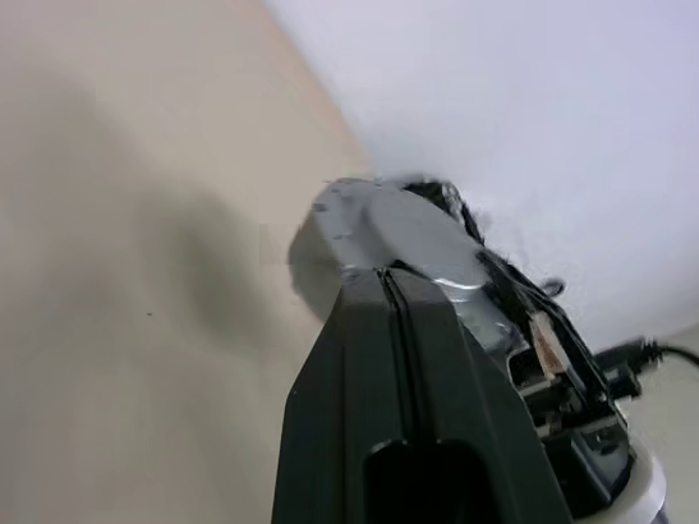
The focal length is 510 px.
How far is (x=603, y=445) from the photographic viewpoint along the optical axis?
0.576 feet

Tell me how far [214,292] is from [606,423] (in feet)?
0.56

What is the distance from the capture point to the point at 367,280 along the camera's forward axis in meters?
0.09

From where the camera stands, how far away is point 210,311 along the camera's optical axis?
0.23m

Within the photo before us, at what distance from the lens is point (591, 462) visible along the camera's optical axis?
17.3cm

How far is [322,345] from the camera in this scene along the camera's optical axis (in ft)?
0.24

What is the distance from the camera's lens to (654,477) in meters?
0.18

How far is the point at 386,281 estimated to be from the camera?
0.285ft

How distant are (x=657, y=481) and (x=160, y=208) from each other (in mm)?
227

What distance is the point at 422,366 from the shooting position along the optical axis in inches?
2.54

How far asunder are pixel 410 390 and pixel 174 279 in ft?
0.56

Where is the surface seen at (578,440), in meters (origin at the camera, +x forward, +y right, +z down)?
(0.172, 0.077, 0.061)

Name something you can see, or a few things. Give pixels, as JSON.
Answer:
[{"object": "lid", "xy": [412, 233]}]

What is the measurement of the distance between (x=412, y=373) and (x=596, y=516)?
0.507 feet

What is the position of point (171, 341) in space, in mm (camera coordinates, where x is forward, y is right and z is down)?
(195, -69, 31)
